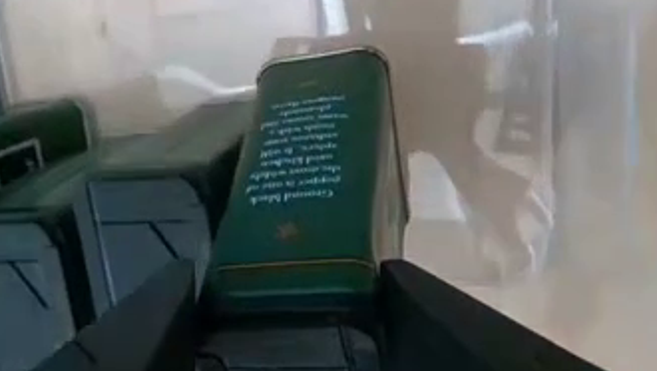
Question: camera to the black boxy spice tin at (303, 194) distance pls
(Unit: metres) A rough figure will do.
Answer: 0.11

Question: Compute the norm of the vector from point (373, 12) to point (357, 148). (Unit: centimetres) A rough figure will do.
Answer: 8

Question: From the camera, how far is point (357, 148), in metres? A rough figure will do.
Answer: 0.12

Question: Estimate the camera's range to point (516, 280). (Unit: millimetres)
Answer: 208

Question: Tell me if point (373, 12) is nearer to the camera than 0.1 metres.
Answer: Nope.

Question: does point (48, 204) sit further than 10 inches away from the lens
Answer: Nope.

